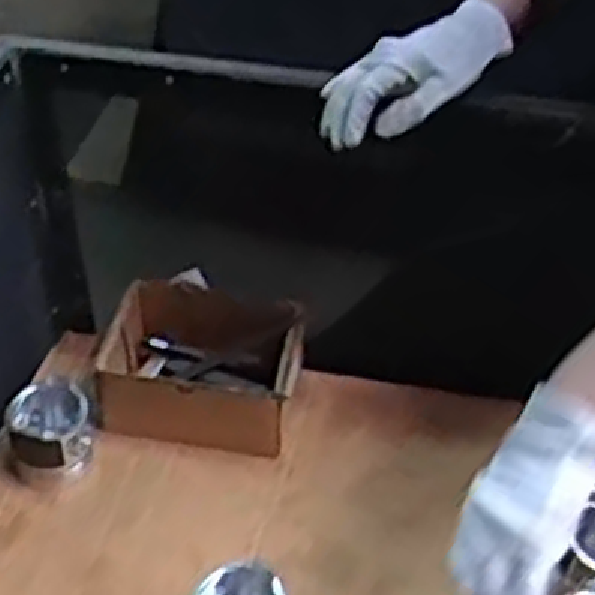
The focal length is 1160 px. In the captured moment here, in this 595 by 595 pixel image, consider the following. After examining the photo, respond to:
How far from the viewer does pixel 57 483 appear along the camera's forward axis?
1.142 meters

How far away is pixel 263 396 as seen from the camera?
3.674ft

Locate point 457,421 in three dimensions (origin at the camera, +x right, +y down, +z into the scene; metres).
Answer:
(0.160, 0.125, 1.179)

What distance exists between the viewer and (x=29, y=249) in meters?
1.179

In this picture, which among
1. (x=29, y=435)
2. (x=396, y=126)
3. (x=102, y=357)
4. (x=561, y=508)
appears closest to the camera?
(x=561, y=508)

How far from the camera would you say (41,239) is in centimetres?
119.4

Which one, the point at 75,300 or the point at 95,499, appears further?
the point at 75,300

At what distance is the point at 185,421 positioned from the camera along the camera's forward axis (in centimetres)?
117.0

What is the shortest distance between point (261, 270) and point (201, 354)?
0.402 m

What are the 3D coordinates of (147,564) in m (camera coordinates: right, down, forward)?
(-0.141, 0.251, 1.077)

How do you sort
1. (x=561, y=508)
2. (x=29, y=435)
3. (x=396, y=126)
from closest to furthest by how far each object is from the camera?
(x=561, y=508) < (x=396, y=126) < (x=29, y=435)

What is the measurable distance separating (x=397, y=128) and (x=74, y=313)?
488 mm

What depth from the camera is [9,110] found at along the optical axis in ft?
3.618

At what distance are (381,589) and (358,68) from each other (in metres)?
0.466

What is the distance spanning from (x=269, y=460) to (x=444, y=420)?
18.1 centimetres

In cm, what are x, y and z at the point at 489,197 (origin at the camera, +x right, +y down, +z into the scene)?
(18.7, -9.8, 117.4)

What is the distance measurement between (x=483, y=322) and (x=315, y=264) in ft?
1.128

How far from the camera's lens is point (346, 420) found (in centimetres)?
119.3

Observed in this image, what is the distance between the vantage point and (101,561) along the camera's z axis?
105.5 centimetres

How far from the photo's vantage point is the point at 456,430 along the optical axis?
117.7 cm

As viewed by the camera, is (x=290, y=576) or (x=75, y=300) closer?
(x=290, y=576)

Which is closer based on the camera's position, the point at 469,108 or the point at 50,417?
the point at 469,108

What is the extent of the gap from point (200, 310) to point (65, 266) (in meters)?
0.158
